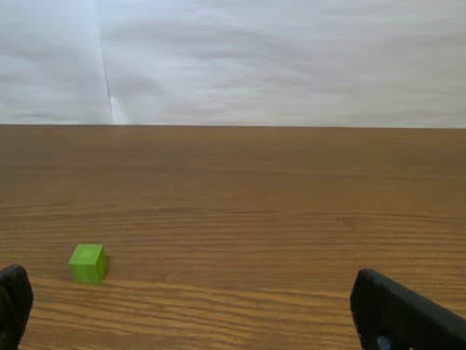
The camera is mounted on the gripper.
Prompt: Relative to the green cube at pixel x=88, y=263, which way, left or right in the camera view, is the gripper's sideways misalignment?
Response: Right

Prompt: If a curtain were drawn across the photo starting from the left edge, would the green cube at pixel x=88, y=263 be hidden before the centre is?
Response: Yes

